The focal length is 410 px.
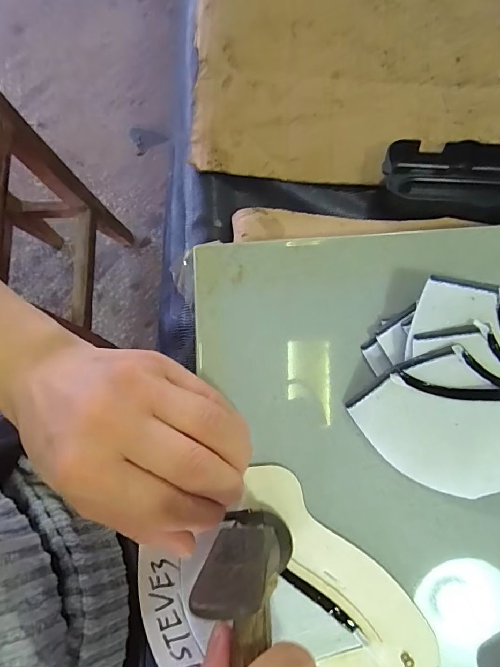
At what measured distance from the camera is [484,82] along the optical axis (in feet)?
0.96

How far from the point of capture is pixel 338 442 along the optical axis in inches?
8.08

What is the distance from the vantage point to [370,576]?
188 millimetres

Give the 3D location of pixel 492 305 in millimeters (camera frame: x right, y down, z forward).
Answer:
(114, -13, 184)

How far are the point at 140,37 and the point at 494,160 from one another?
47.92 inches

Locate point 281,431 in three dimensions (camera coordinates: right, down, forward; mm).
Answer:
(17, 52, 210)

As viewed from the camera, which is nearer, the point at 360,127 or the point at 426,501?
the point at 426,501

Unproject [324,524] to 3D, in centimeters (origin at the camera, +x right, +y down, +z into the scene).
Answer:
(3.8, 9.7, 19.6)

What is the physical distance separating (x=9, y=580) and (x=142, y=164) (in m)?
1.07

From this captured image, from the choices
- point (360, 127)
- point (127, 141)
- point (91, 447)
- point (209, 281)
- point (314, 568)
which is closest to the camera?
point (91, 447)

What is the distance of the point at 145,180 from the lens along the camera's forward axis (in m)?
1.12

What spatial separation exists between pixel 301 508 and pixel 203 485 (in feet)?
0.20

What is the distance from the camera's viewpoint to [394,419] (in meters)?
0.20

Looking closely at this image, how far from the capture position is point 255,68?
299mm

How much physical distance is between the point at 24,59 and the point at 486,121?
1.35 m

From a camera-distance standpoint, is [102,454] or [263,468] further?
[263,468]

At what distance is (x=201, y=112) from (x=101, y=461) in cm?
24.3

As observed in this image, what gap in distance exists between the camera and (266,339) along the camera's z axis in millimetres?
222

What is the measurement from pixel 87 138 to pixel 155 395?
119.1 cm

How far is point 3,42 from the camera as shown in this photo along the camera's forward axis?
1.25 metres

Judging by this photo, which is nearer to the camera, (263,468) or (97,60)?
(263,468)

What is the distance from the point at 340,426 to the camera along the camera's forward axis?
20.7 centimetres

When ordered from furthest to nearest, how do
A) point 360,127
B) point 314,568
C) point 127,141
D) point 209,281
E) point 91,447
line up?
1. point 127,141
2. point 360,127
3. point 209,281
4. point 314,568
5. point 91,447
